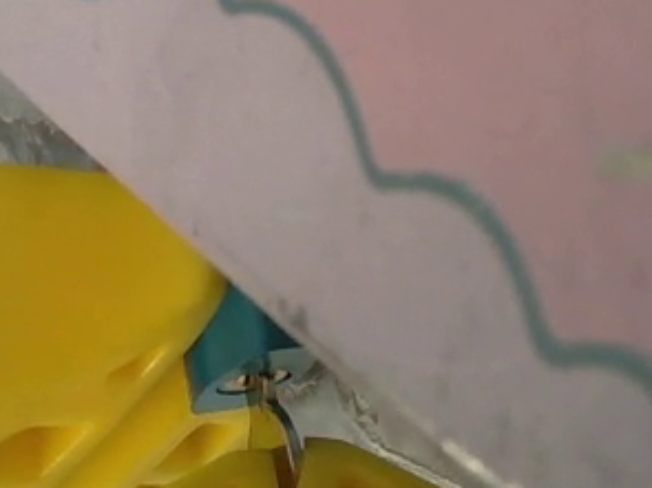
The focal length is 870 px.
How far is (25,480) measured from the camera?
0.317 ft

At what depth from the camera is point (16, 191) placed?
0.093 meters

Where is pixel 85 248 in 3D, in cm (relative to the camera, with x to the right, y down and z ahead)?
(-2.6, 0.0, 9.2)

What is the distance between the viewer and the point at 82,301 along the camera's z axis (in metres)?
0.089

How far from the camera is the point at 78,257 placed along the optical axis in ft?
0.299

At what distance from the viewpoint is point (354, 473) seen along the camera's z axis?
0.087 m

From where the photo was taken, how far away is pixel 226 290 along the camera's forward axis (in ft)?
0.317

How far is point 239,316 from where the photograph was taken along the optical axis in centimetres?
9.4

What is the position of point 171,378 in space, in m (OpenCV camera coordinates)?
(-0.018, 0.016, 0.103)

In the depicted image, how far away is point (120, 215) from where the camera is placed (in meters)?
0.094

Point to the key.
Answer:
(279,414)

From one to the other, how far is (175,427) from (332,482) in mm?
28
